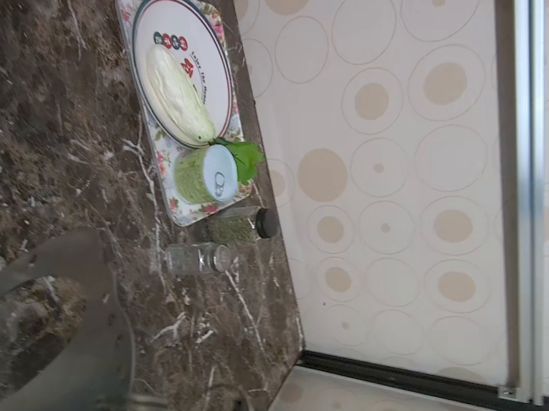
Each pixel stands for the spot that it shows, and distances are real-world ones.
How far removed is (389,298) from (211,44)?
57.4cm

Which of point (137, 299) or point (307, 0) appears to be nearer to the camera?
point (137, 299)

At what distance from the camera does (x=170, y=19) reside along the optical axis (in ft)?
1.614

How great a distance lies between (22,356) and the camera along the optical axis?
0.973 feet

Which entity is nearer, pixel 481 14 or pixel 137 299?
pixel 137 299

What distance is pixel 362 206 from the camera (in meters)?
0.716

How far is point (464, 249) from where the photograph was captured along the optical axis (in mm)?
655

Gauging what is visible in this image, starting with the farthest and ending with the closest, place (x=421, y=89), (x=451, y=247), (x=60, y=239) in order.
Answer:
(x=451, y=247)
(x=421, y=89)
(x=60, y=239)

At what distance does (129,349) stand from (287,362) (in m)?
0.440

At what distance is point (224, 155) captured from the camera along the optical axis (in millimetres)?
495

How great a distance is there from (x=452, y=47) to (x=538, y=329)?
1.467 feet

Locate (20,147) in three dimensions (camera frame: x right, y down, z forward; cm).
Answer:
(-24.9, -5.3, 31.6)

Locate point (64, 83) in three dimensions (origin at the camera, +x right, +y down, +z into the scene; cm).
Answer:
(-22.9, -12.3, 36.2)

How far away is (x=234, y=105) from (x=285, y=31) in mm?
177

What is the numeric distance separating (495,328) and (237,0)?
750 millimetres

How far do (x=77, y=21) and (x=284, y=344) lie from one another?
651 millimetres

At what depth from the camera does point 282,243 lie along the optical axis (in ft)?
2.511

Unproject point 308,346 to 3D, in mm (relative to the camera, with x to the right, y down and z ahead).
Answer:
(84, 341, 879)

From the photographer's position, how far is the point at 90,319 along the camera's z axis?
361 mm

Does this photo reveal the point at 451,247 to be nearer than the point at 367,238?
Yes

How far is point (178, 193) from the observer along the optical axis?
1.606ft

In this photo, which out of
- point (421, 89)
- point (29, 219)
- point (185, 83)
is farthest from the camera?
point (421, 89)

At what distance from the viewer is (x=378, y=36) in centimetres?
61.8
